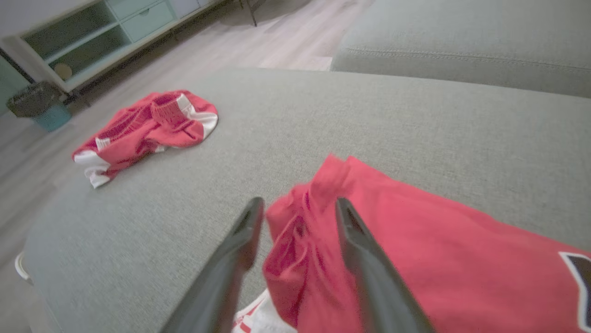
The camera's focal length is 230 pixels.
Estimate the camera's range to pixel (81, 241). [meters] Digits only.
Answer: 0.265
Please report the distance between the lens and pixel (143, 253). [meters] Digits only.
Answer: 0.226
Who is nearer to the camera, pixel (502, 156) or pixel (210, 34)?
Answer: pixel (502, 156)
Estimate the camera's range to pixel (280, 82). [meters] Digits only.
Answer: 0.376
